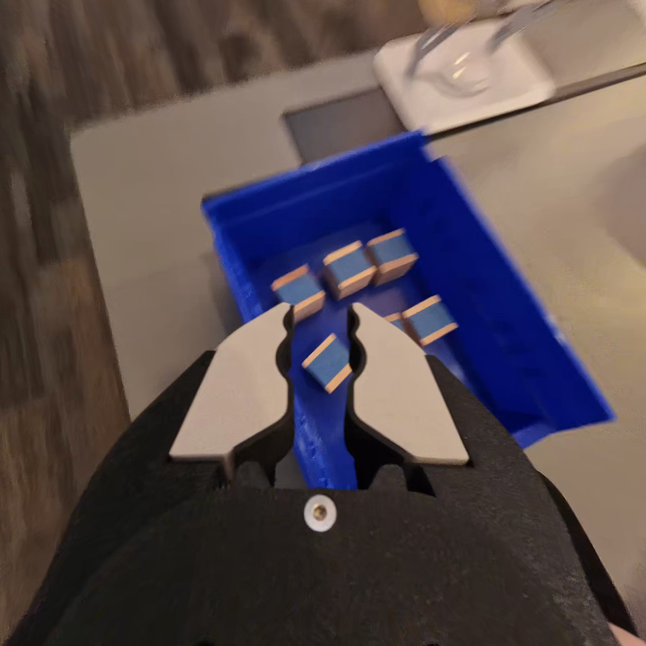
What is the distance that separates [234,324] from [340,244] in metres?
0.156

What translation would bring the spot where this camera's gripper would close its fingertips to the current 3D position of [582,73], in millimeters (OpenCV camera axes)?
(394, -371, 267)

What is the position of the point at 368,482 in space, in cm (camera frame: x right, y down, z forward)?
(4.2, 14.8, 25.2)

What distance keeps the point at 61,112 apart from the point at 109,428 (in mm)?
1479

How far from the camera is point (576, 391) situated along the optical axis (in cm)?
20.7

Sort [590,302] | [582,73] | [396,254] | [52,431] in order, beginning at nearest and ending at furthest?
1. [396,254]
2. [590,302]
3. [582,73]
4. [52,431]

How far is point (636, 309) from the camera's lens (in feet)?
1.050

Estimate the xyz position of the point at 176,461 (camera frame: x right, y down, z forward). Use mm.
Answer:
(-33, 31, 61)

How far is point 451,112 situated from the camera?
0.380 m

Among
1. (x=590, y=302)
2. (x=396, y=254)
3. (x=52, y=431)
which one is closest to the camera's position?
(x=396, y=254)

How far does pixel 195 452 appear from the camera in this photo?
6.3cm

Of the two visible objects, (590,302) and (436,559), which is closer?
(436,559)

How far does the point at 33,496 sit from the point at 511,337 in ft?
4.564

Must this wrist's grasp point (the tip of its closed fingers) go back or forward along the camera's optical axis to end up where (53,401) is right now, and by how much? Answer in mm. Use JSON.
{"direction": "forward", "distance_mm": 809}

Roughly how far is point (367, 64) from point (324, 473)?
1.780 ft

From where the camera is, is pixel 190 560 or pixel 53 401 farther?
pixel 53 401

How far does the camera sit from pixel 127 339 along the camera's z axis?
29.4 centimetres

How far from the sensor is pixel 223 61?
1.371m

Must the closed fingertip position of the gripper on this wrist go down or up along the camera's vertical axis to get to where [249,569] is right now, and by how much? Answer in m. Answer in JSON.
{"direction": "down", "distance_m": 0.047}

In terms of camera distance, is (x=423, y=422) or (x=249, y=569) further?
(x=423, y=422)

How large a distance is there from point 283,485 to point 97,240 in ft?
1.142

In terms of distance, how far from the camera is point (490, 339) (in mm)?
263

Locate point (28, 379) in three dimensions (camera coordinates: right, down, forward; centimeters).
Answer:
(-105.5, 20.2, 97.2)

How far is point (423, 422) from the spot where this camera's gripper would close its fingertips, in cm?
8.5

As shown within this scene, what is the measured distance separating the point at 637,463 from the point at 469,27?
619mm

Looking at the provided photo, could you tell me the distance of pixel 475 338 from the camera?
0.279 metres

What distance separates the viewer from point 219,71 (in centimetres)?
135.2
